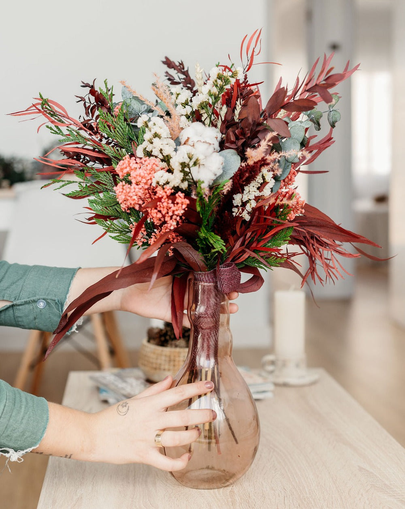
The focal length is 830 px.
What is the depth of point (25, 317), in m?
1.28
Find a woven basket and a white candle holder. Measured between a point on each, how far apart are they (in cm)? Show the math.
Woven basket: pixel (160, 360), depth ≈ 145.2 cm
White candle holder: pixel (289, 370), depth ≈ 153.5 cm
Difference across the image ≈ 23.5 cm
Depth difference = 153.5 - 145.2 = 8.3 cm
Total distance = √(difference across the image² + depth difference²) = √(23.5² + 8.3²) = 24.9 cm
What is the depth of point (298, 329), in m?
1.56
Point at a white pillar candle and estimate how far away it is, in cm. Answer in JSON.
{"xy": [289, 324], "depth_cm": 155.8}
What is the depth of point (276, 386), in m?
1.50
